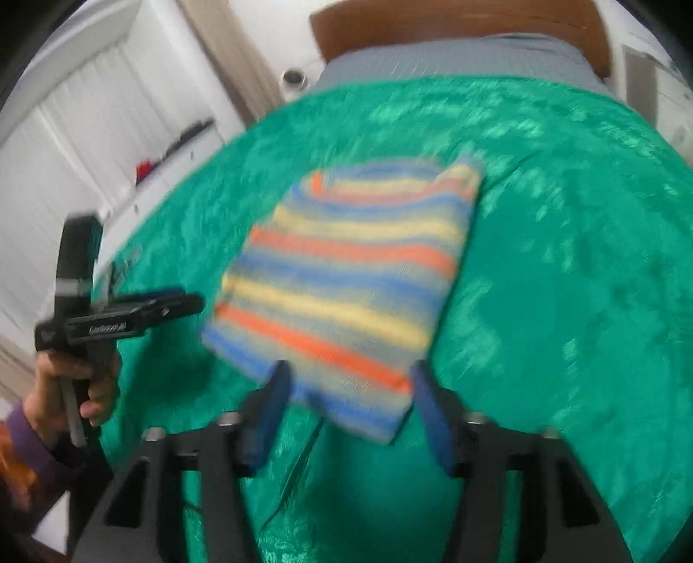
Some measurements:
point <460, 323> depth from viewpoint	0.160 metres
farther from lens, point <438, 83> or point <438, 483>	point <438, 83>
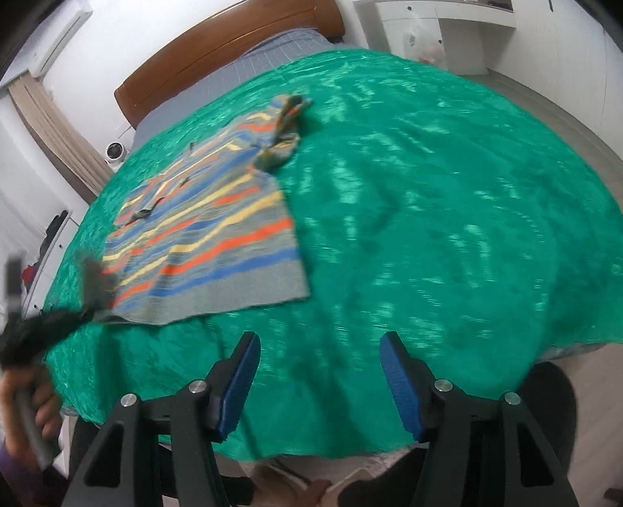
point <390, 230> depth from viewpoint	0.180 metres
farther from lens, point <338, 130> or point <409, 390>	point <338, 130>
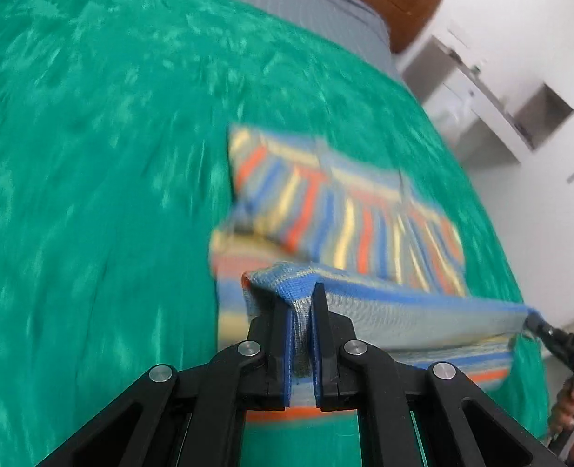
point <279, 400> depth from viewpoint	0.067 metres
farther from lens, point <317, 230> or point <473, 234>	point <473, 234>
